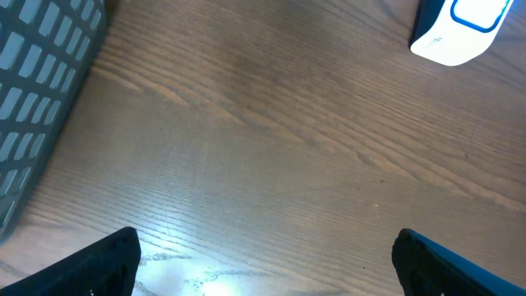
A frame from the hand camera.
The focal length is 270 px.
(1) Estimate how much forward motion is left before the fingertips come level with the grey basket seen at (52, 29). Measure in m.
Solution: 0.167 m
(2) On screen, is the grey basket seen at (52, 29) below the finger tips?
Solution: no
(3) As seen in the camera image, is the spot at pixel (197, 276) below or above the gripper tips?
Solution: below
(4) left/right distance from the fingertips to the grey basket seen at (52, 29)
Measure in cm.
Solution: 17.5 cm to the left
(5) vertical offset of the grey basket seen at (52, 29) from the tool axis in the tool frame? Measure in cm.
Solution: 6.5 cm up
